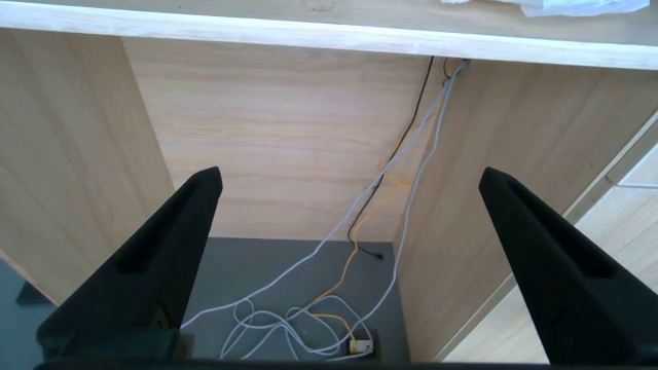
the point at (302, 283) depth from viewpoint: 45 inches
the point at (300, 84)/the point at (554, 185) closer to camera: The point at (554, 185)
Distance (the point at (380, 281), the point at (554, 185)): 30 inches
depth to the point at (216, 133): 35 inches
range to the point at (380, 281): 46 inches
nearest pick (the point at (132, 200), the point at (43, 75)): The point at (43, 75)
